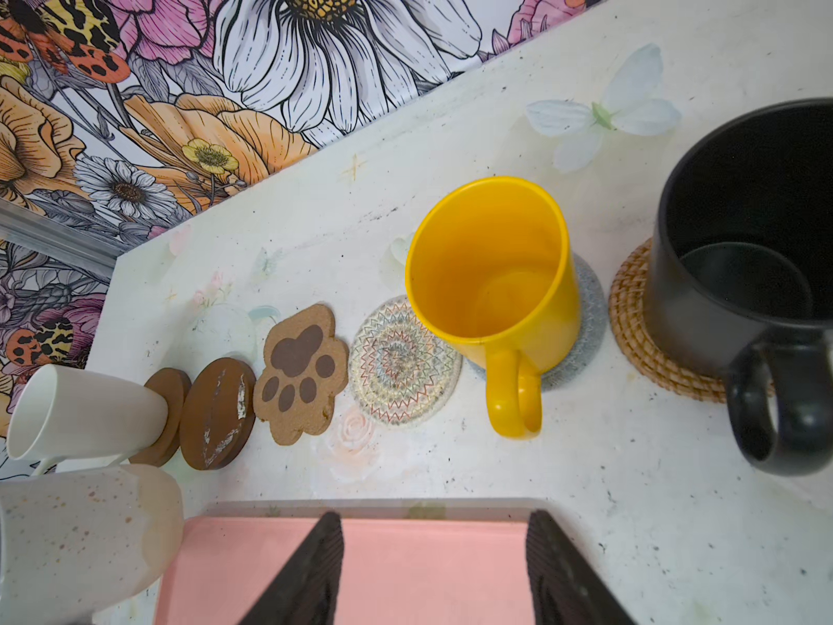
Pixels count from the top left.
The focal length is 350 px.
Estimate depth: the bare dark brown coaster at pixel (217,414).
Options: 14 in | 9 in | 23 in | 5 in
14 in
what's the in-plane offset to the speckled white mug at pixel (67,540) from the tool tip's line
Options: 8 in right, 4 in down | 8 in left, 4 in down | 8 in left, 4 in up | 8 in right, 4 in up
8 in left, 4 in down
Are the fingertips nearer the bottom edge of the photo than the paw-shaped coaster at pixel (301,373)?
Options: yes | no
yes
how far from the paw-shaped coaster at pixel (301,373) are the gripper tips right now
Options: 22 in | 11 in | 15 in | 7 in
11 in
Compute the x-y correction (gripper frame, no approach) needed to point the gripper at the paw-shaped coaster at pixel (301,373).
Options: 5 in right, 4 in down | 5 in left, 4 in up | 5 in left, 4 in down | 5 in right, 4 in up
5 in left, 4 in down
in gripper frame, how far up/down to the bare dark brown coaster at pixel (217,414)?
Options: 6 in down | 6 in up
6 in down
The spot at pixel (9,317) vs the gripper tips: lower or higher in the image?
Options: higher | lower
higher
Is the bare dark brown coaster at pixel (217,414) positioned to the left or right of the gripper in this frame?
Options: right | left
left
